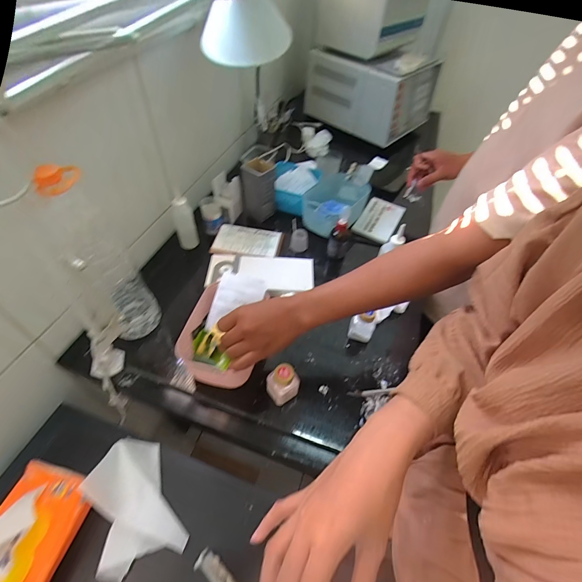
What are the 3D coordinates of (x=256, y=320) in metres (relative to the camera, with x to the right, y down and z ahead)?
(-0.048, 0.041, 0.445)

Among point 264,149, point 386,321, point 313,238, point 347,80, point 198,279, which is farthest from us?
point 347,80

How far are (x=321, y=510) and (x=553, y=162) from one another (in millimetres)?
413

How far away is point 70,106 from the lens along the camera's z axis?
601 millimetres

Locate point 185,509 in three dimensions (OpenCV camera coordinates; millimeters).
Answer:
(-159, 330, 477)

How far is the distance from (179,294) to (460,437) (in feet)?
2.648

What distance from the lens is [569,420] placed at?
17.0 cm

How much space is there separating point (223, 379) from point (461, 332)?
0.366 metres

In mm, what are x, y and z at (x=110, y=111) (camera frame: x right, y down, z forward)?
(-357, -355, 626)

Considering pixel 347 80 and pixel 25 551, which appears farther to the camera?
pixel 347 80

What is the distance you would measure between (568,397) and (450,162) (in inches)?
26.68

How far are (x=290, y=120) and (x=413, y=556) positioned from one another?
119.9 cm

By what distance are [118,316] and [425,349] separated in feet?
1.532

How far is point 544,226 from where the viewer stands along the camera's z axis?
26.5cm

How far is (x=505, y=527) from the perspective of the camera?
20.4cm

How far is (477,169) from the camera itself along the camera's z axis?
0.547 metres

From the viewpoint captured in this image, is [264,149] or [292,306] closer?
[292,306]

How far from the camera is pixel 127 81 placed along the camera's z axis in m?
0.599

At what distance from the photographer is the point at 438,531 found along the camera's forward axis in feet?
1.056

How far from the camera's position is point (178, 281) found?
89.3cm

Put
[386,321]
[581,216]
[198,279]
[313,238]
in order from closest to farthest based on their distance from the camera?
[581,216] < [386,321] < [313,238] < [198,279]

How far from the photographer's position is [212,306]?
0.567 m

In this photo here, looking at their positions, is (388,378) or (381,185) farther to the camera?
(381,185)
